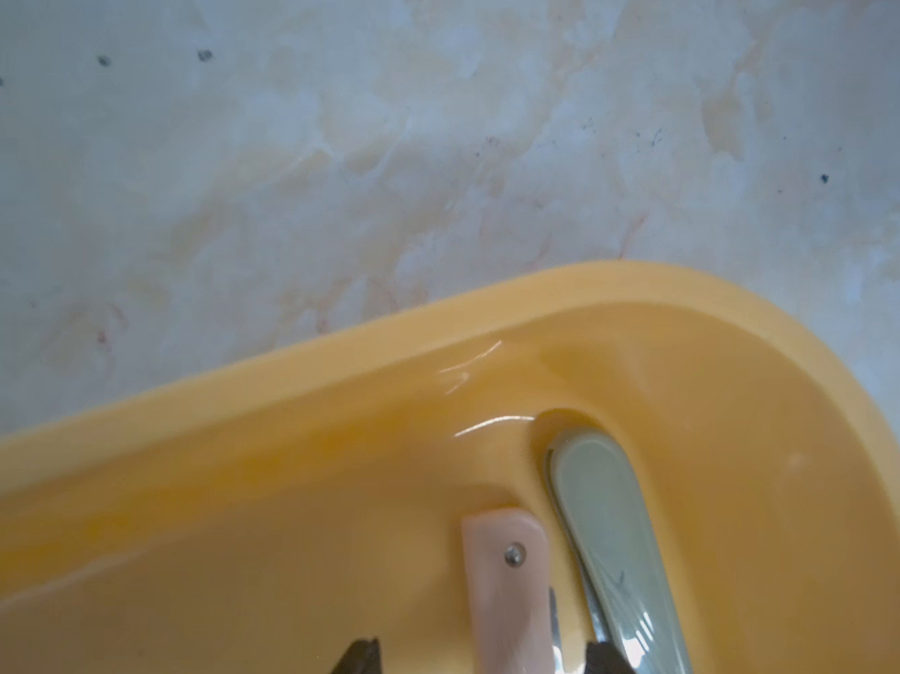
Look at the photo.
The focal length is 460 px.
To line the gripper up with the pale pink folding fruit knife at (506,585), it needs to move 1 cm right.
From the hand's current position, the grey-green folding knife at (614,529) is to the right.
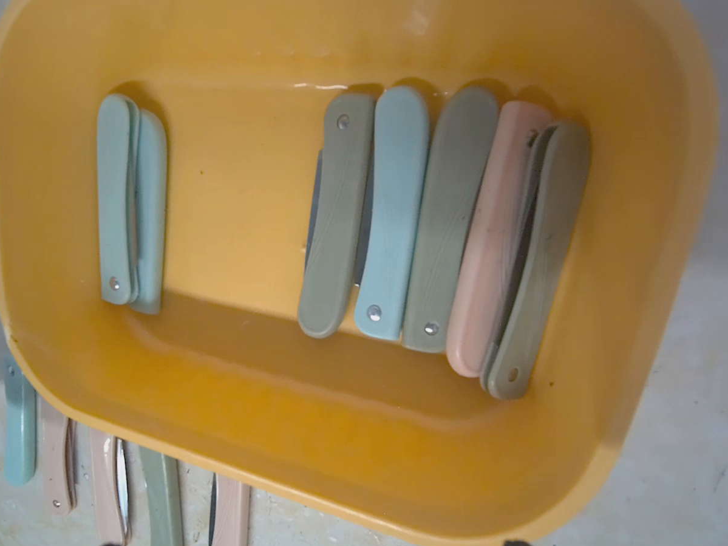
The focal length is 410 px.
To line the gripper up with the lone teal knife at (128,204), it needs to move 10 cm left.
